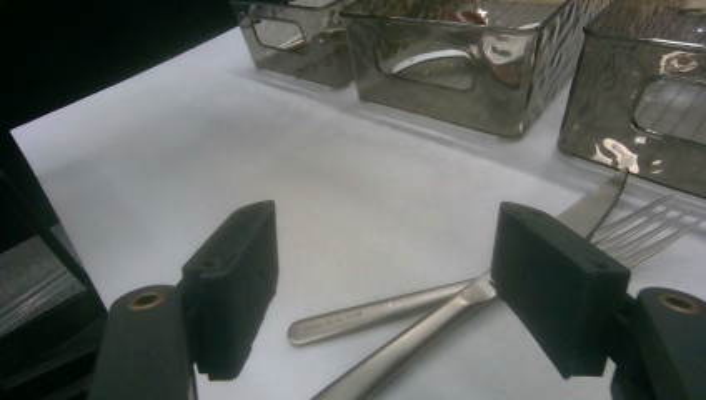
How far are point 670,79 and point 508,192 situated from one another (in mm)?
91

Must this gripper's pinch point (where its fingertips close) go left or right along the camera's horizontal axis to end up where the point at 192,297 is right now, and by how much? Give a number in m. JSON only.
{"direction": "left", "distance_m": 0.039}

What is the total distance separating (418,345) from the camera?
15.7 centimetres

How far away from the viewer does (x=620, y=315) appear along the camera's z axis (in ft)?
0.217

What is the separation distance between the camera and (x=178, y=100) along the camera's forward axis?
1.330 feet

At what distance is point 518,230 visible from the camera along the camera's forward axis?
0.283 ft

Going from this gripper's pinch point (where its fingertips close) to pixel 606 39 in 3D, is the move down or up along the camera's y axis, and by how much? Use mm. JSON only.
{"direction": "up", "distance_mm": 85}

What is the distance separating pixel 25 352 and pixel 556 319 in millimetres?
428

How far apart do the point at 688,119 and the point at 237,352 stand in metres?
0.297

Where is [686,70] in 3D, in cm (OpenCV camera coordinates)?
(14.8, -5.7, 16.0)

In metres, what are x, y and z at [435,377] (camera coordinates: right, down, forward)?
(0.035, 0.076, 0.154)

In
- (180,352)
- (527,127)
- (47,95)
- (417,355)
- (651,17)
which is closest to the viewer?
(180,352)

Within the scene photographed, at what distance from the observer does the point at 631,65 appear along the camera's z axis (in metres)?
0.174

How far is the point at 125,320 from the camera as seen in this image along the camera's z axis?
2.37 inches

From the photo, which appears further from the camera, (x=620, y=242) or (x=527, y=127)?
(x=527, y=127)

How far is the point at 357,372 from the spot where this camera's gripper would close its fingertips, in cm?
7.9

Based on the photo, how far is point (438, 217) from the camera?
217mm

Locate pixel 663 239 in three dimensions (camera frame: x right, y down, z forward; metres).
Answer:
(0.153, 0.019, 0.177)

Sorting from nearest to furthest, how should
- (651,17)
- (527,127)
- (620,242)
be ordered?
(620,242), (527,127), (651,17)

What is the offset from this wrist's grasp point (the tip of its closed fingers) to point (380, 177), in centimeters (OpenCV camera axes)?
(1.1, -2.2, 13.9)

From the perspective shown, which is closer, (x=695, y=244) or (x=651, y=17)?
(x=695, y=244)

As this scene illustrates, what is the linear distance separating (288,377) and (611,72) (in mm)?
218

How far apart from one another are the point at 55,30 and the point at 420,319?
1.178m

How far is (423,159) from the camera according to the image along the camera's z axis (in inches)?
10.13

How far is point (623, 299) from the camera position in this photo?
0.217 ft

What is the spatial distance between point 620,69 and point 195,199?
0.906 feet

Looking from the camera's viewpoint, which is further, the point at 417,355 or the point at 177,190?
the point at 177,190
